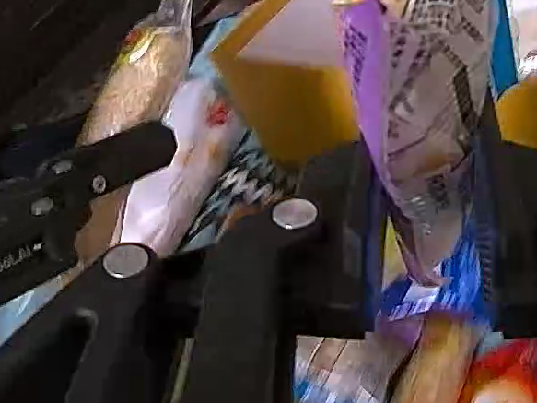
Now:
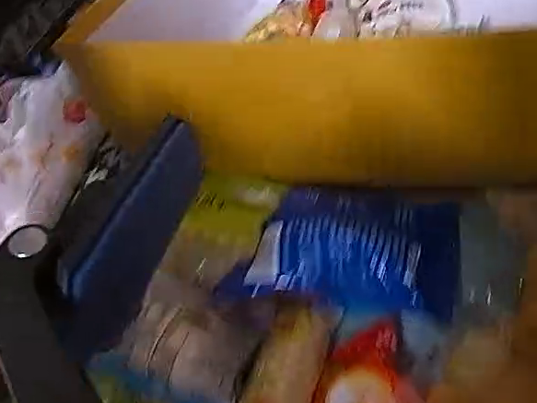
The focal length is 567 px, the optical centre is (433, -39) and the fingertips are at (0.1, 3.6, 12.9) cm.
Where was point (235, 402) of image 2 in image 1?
out of view
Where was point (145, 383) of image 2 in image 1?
[302, 388]
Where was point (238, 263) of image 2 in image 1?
[396, 280]
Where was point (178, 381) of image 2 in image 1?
[331, 387]
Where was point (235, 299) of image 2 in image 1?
[397, 314]
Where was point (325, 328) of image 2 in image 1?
[470, 343]
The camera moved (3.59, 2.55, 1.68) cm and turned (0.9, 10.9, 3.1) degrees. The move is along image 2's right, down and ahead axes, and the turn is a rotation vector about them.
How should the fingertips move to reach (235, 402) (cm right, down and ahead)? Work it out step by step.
Match in image 1: out of view, so can't triangulate
Depth ≈ 17.7 cm
Right of the camera ≈ -8.5 cm
Down from the camera ≈ 18.9 cm
From the fingertips = (right, down, depth) − fingertips = (-8.5, 18.9, 17.7) − (0.1, 3.6, 12.9) = (-8.6, 15.3, 4.8) cm
Between the fingers? no
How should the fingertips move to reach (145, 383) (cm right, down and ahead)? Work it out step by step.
Match in image 1: (302, 388)
Lens distortion: too large to triangulate
Depth ≈ 17.4 cm
Right of the camera ≈ -12.8 cm
Down from the camera ≈ 18.7 cm
From the fingertips = (right, down, depth) − fingertips = (-12.8, 18.7, 17.4) − (0.1, 3.6, 12.9) = (-12.9, 15.1, 4.5) cm
Between the fingers? no
